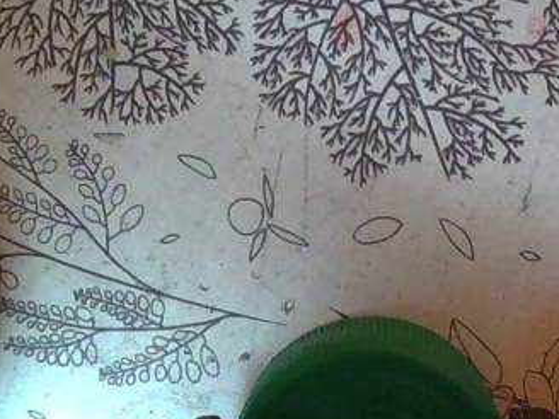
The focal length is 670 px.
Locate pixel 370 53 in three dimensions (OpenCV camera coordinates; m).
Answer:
(0.014, -0.024, 0.100)

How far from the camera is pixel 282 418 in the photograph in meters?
0.091

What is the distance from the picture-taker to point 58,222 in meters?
0.107

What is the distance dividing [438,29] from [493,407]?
5.6 cm

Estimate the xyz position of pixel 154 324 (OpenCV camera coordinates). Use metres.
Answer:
(-0.019, 0.018, 0.105)

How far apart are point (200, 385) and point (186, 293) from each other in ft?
0.047

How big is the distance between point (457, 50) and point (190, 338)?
60 mm

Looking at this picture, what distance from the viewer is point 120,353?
0.106m

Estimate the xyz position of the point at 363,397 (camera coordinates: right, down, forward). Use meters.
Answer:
(0.012, 0.026, 0.089)

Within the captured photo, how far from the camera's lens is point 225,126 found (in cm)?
10.3

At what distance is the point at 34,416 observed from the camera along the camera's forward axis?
0.108 metres

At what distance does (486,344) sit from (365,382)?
0.021 meters

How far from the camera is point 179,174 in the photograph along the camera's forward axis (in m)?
0.104

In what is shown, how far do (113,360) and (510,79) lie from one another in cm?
7.4

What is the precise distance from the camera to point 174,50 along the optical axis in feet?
0.342

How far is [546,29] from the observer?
0.096 m

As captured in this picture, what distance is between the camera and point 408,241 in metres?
0.099
